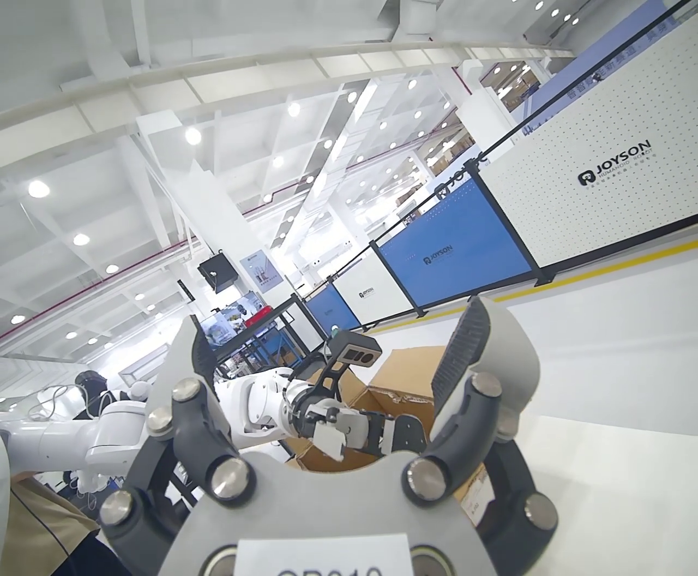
Question: Is the separation between the surface at 221,277 and the camera under 8ft? Write 1 for yes and 0 for no.
Answer: 0

Question: how far is it the surface at 575,341 to the surface at 589,146
Answer in feet. A rough figure will do.
Answer: 4ft

Question: what depth is the surface at 589,146 at
Answer in feet. A rough figure will do.
Answer: 5ft

